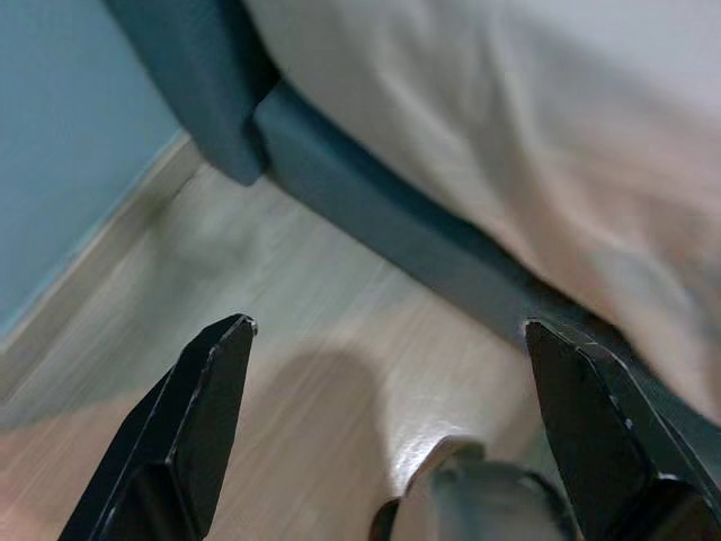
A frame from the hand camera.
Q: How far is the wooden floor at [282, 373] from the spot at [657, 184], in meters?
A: 0.486
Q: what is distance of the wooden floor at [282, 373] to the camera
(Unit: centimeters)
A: 60.2
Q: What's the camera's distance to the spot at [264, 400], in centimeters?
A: 59.2
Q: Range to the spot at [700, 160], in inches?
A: 8.4
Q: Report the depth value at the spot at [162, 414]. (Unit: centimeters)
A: 7.3
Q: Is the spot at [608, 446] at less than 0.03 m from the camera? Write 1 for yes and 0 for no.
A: 0
